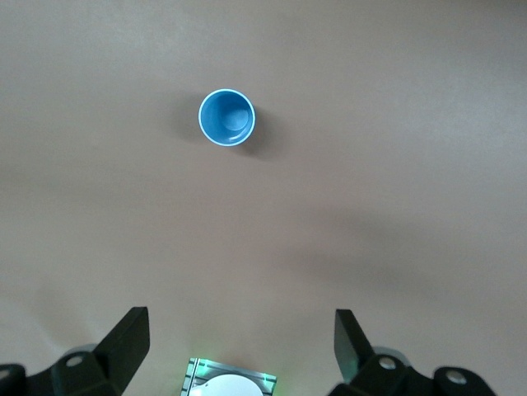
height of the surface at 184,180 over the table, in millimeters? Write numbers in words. Zero millimetres.
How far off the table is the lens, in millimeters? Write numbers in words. Five hundred sixty-two millimetres.
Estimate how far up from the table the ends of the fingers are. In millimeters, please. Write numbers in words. Four hundred twenty-one millimetres.
